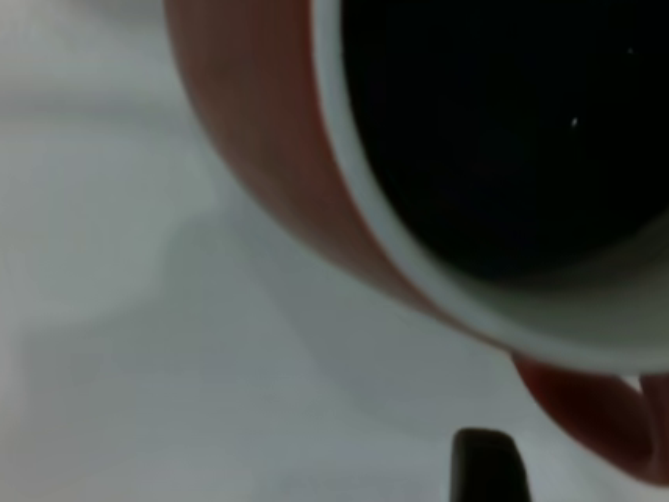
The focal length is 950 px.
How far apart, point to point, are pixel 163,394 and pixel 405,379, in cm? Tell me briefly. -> Straight line: 5.6 cm.
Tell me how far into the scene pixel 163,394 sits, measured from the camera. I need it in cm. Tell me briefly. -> 20.6 cm, roughly.
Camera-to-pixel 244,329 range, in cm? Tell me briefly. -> Roughly 20.6 cm from the viewpoint.
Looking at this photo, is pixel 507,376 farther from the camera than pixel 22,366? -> yes
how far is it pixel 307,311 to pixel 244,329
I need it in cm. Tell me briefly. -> About 1.4 cm apart.
